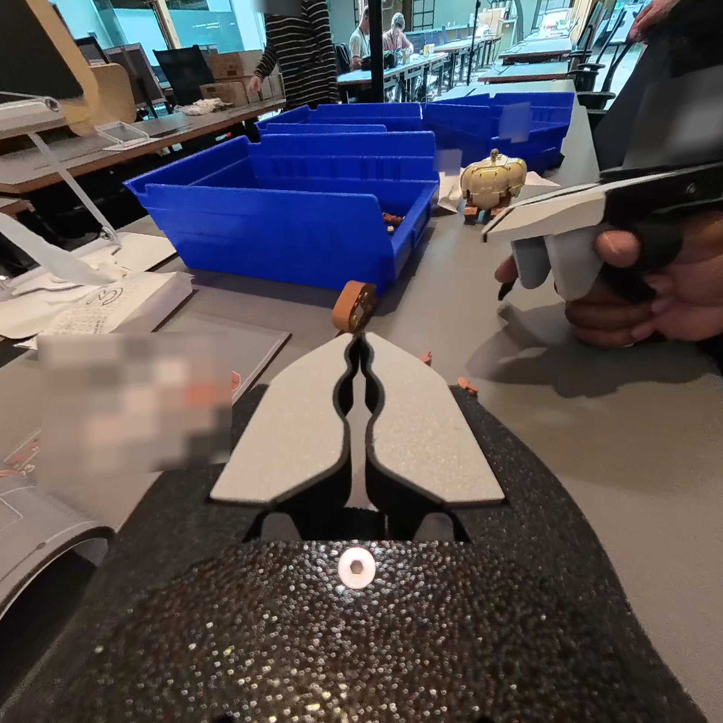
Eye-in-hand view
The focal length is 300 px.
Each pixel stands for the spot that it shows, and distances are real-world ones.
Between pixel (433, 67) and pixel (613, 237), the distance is 258.4 in.
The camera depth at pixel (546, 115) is 27.4 in.
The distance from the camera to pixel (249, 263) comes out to 13.5 in.
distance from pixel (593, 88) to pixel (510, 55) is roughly 46.6 in
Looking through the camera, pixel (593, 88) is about 110.8 in away.
